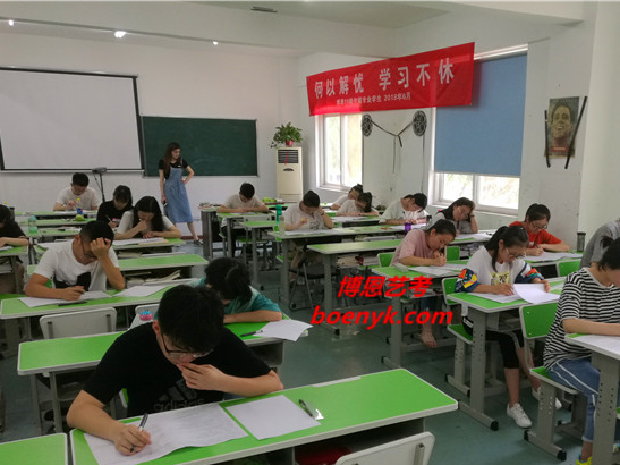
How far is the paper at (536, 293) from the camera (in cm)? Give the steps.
Endpoints: (514, 294), (559, 294)
Real size ≈ 26.8 cm
Apparent size = 559 − 514 = 45 px
Focal length ≈ 620 px
Depth = focal length × real size ÷ apparent size = 620 × 26.8 ÷ 45 = 369.2 cm
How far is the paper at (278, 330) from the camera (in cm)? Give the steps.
Endpoints: (252, 335), (311, 326)
Real size ≈ 29.0 cm
Apparent size = √((311 − 252)² + (335 − 326)²) = 60 px
Depth = focal length × real size ÷ apparent size = 620 × 29.0 ÷ 60 = 299.7 cm
